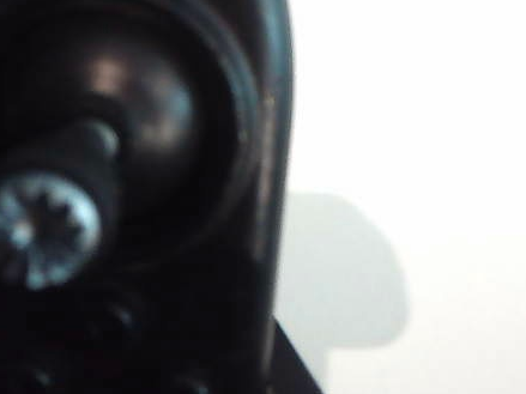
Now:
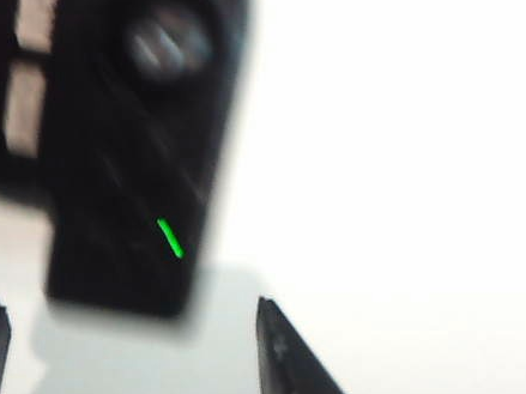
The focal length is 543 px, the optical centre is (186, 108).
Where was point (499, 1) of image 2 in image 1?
out of view
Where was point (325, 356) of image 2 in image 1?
out of view
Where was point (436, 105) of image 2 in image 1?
out of view
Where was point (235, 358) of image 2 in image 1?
out of view
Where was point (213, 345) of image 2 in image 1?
out of view
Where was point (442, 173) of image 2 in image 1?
out of view
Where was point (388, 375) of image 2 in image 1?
out of view
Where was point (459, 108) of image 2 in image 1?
out of view
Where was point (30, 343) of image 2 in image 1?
out of view
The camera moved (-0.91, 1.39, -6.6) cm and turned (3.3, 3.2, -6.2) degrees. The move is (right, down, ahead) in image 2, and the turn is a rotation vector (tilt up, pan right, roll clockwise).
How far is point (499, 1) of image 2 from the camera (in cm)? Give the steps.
Same point in image 1: out of view, so can't triangulate
Depth ≈ 15.5 cm
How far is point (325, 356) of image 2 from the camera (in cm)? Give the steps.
Same point in image 1: out of view, so can't triangulate
Depth ≈ 19.4 cm
